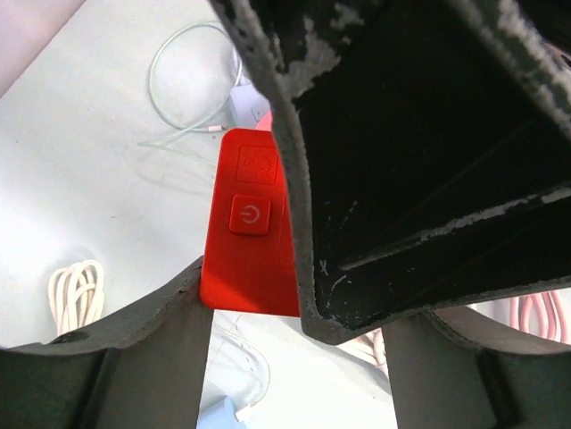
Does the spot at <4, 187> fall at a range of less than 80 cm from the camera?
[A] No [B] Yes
[B]
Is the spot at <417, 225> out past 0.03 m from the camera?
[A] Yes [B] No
[A]
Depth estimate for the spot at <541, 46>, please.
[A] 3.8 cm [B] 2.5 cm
[A]
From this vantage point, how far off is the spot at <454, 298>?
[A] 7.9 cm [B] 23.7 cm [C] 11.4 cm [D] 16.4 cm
[A]
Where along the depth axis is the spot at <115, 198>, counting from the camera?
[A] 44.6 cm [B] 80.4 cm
[A]
